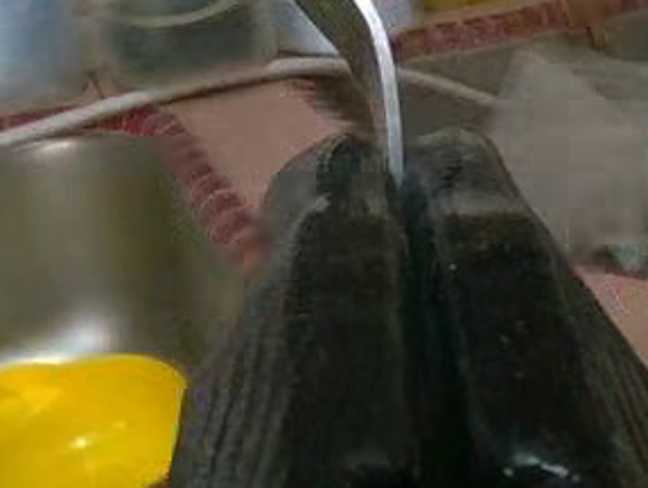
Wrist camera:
In this picture, how far from the camera is point (109, 80)? Tell me briefly.
Answer:
About 49.1cm from the camera.
What's the depth of point (16, 274) in this frame? Tell me briefly.
Answer:
Looks like 51.0cm.
is point (590, 369) further away than 4.2cm from cam
Answer:
yes
Depth of point (71, 213) from the viewer? Tell me briefly.
Answer:
About 50.0cm.
Distance of point (463, 315) from the lens? Tell me briefly.
Answer:
Somewhere near 6.8cm.
Tell me the distance from the camera to point (161, 306). Tell me briefly.
Answer:
49.1cm or so.
